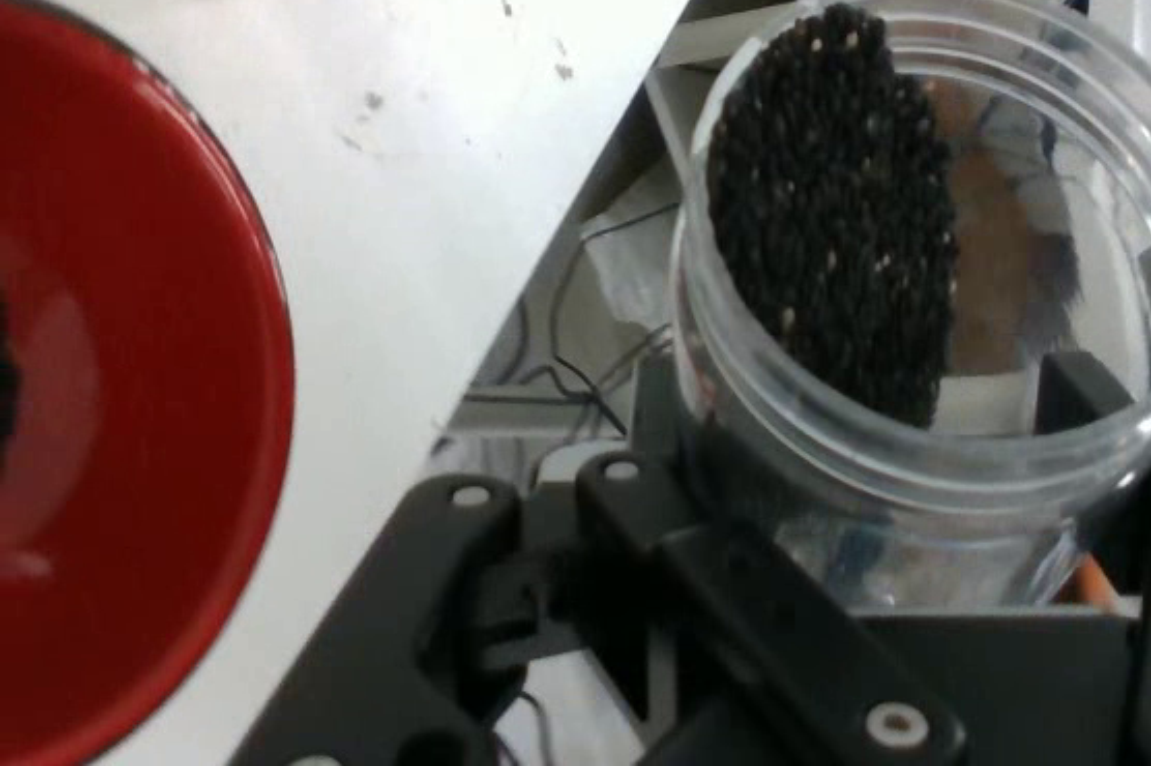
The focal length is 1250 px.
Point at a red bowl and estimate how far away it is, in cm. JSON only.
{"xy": [139, 278], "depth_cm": 29.6}
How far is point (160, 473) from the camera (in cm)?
29.7
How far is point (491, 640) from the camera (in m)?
0.14
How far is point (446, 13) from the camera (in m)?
0.47
